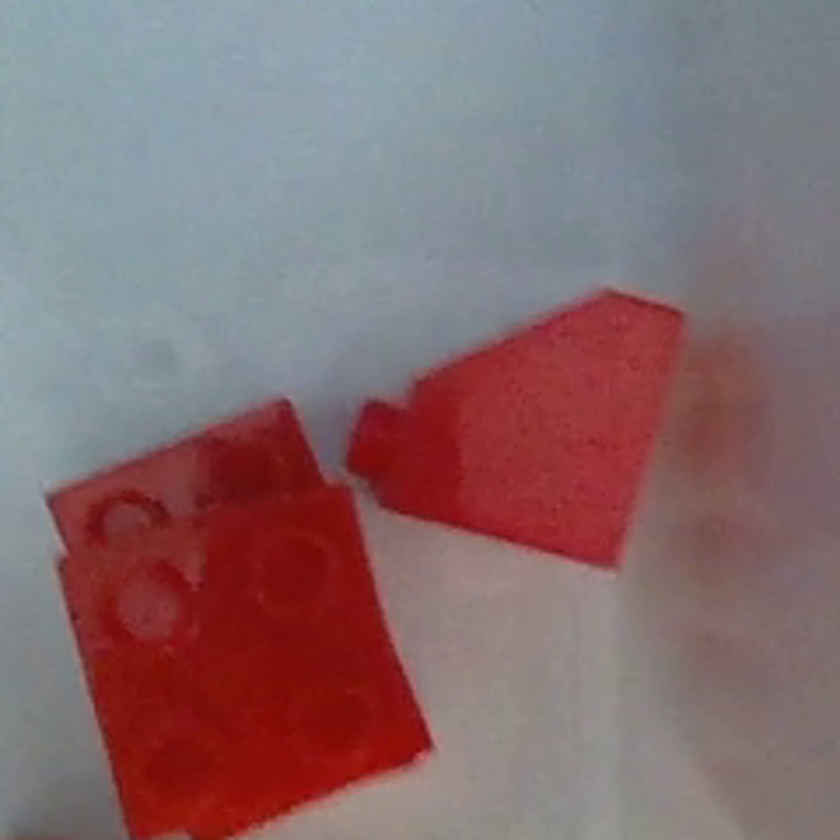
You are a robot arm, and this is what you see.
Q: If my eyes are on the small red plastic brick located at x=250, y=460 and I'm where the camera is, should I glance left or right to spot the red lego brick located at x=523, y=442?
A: right
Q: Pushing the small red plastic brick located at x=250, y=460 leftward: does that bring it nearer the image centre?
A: no
